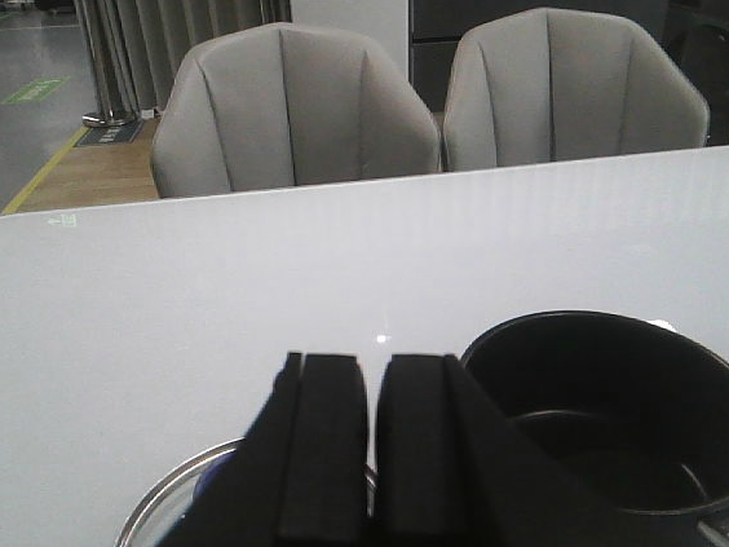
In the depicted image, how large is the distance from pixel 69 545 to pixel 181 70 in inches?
34.37

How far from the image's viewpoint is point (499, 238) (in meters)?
0.741

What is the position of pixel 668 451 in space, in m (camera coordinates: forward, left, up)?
(0.425, -0.200, -0.117)

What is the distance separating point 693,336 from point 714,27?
1.867 m

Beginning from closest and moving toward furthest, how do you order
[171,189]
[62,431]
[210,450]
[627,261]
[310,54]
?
[210,450]
[62,431]
[627,261]
[171,189]
[310,54]

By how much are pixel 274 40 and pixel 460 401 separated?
1.137 meters

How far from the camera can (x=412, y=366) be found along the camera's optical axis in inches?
4.06

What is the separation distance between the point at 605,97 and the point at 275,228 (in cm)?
73.3

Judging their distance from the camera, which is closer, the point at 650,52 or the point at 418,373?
the point at 418,373

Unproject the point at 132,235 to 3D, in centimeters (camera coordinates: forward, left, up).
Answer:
(78.3, 28.3, 4.6)

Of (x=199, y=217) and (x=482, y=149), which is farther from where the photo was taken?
(x=482, y=149)

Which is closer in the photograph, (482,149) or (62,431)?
(62,431)

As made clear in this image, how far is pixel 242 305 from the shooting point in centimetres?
63.9

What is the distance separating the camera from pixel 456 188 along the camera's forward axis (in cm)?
87.3

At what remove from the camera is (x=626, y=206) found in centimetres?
79.7

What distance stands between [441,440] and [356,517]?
0.021 m

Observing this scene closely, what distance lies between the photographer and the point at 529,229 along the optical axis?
0.757 metres

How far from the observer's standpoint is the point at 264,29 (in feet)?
3.735

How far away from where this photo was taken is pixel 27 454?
0.477 meters

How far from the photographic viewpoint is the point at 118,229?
2.630ft

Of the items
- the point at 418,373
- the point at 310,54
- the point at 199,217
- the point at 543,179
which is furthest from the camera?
the point at 310,54

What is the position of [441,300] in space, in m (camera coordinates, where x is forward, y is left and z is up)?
(0.630, -0.076, -0.027)
